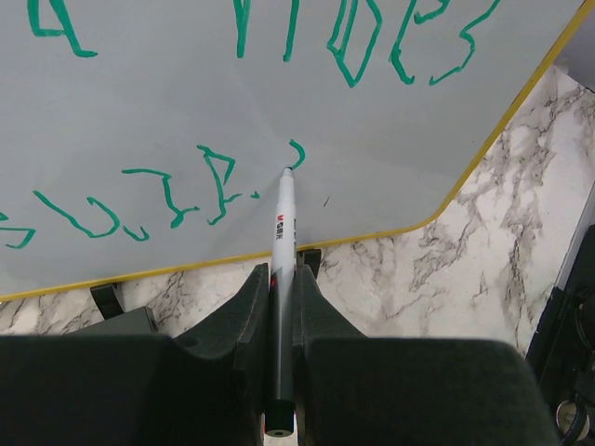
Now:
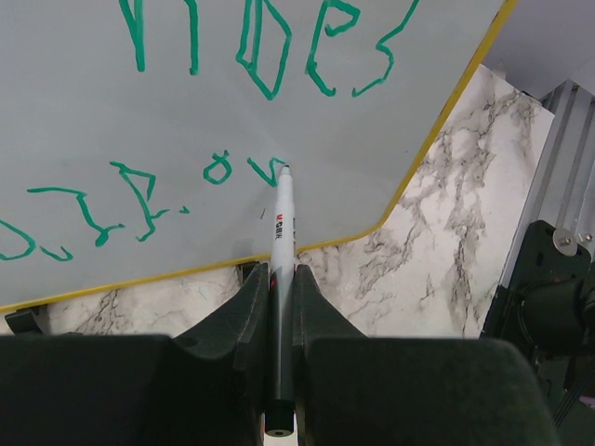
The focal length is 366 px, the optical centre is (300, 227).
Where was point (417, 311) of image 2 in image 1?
[470, 308]
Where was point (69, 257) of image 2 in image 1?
[146, 237]
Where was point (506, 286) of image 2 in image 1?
[562, 288]
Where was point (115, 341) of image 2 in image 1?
on the gripper
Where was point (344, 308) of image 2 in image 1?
[398, 299]
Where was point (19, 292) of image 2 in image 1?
[98, 268]
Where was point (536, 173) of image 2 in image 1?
out of view
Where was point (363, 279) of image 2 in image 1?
[416, 272]
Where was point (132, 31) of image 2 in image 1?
[237, 18]
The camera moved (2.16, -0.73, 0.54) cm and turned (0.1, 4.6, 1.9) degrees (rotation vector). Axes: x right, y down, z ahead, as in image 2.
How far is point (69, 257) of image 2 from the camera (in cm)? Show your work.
In image 1: (146, 237)
Lens distortion: small
With the camera's turn undone = (146, 237) rotated by (-0.1, -4.6, -1.9) degrees = (111, 244)
Parallax in x = 111 − 69 = 42 px
Pixels from centre = 111 − 300 = -189 px
Depth = (focal length × move right − pixels from centre × move ahead) / parallax = (366 × 2.16 − (-189) × 0.54) / 42 = (790.56 − (-102.06)) / 42 = 892.62 / 42 = 21.3 cm
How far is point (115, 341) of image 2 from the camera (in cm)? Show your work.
In image 1: it moves with the camera, so can't triangulate
Depth by eye ≈ 3.5 cm
